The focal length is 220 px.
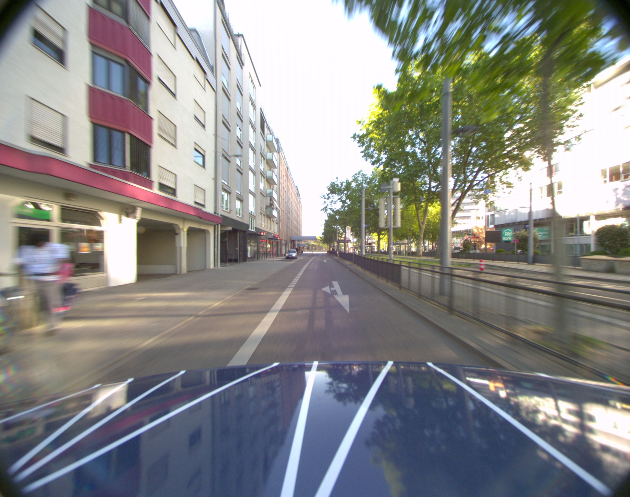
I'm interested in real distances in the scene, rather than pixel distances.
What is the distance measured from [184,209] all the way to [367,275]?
1000 centimetres

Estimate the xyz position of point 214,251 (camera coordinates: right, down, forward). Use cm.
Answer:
(-787, 1, 1708)

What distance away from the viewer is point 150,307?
6340mm

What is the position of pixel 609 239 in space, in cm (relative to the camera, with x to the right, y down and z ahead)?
(3218, -130, 2423)

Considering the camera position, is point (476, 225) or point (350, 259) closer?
point (350, 259)

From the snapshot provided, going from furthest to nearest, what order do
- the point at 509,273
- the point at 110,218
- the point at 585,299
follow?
the point at 509,273, the point at 110,218, the point at 585,299

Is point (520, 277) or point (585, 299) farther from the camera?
point (520, 277)

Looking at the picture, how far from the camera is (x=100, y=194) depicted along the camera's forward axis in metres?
6.91

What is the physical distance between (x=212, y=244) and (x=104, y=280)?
28.0 ft

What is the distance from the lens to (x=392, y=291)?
24.9 feet

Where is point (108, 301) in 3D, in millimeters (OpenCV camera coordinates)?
(-6439, 1559, 6865)

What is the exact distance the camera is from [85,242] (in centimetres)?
933

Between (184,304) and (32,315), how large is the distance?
3040 millimetres

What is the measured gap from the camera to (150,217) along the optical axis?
34.8ft

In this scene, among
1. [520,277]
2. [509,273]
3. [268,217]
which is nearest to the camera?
[520,277]

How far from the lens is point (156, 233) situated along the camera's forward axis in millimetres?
16675

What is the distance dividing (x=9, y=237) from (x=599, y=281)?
21375 mm

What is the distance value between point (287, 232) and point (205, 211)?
135 feet

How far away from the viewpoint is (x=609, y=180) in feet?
104

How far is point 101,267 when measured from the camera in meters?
8.44

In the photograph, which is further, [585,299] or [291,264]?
[291,264]

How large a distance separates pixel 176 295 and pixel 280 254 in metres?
37.9

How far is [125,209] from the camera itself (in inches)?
350
